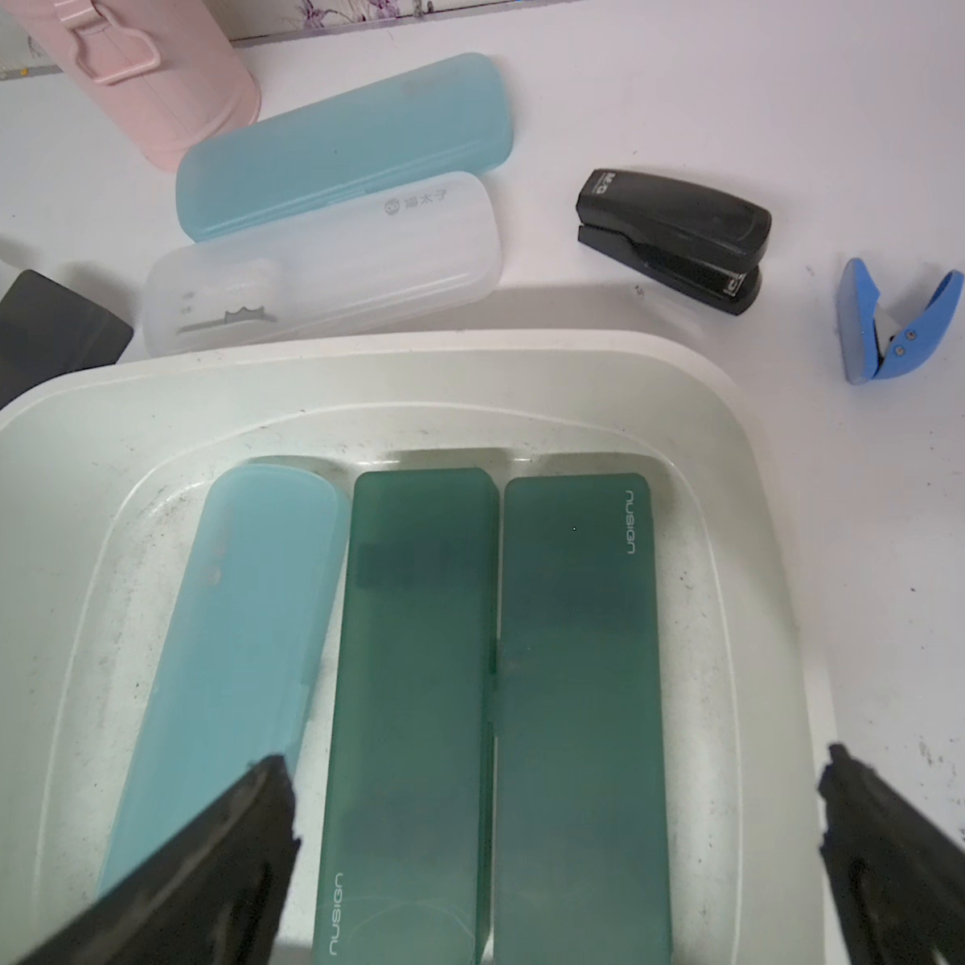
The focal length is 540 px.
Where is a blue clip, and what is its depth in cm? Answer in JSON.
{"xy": [889, 350], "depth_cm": 25.8}
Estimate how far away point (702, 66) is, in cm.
34.5
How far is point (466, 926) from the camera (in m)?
0.215
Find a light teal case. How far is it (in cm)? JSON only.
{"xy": [416, 125], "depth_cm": 34.5}
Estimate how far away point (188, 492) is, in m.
0.308
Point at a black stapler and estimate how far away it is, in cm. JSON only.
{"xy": [684, 232], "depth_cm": 26.7}
